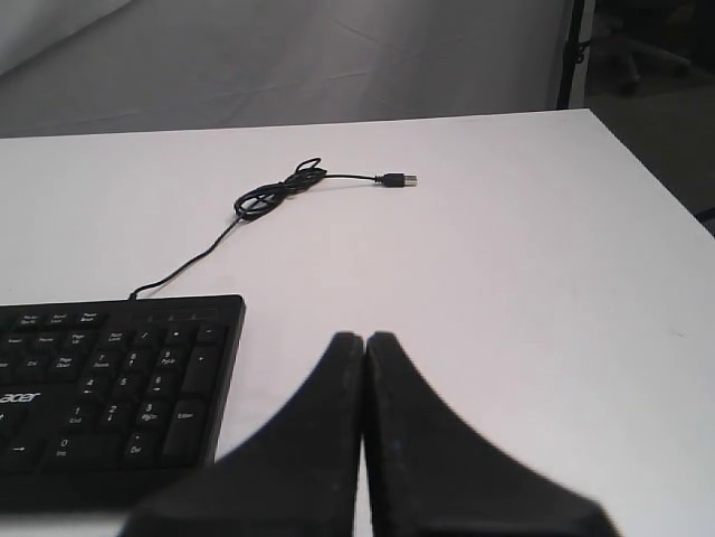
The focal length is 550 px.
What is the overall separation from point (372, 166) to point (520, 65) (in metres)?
0.682

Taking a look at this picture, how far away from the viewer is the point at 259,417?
32.2cm

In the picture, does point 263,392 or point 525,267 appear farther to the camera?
point 525,267

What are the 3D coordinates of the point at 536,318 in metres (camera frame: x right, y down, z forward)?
(0.124, 0.049, 0.381)

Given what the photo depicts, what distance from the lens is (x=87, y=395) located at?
0.307 metres

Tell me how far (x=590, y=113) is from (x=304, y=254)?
430 millimetres

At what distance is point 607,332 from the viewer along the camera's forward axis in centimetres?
36.8

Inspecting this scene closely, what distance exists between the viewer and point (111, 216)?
1.682ft

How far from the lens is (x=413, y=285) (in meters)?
0.415

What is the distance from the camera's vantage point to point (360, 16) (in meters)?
1.045

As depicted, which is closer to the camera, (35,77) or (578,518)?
(578,518)

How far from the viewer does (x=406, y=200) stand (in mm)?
520

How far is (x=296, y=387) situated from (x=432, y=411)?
268 mm

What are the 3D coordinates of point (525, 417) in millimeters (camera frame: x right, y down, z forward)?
(96, 97, 315)

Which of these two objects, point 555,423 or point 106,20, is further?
point 106,20

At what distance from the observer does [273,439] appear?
0.073 m

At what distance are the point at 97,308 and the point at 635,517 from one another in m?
0.333
